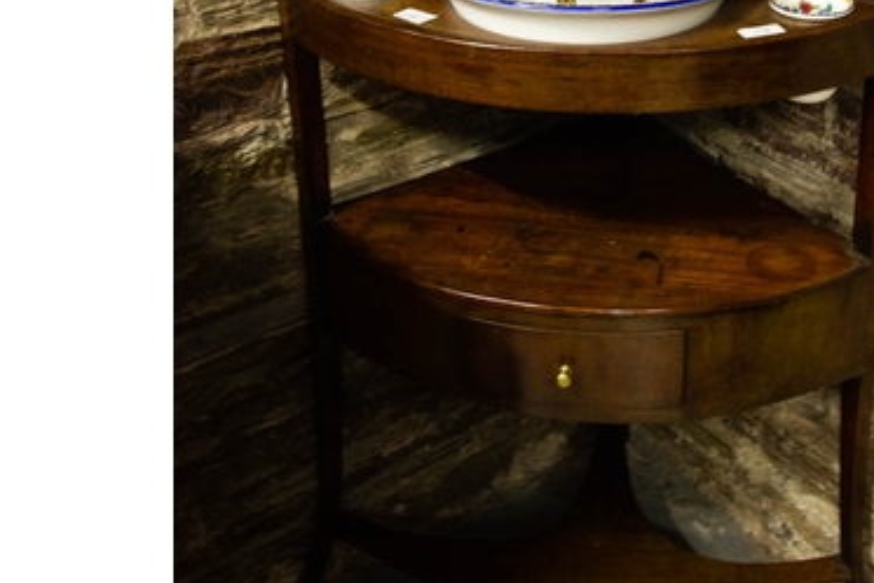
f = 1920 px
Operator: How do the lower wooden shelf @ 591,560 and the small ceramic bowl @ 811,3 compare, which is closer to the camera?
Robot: The small ceramic bowl is closer to the camera.
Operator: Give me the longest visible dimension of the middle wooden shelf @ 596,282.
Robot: That's around 56 cm.
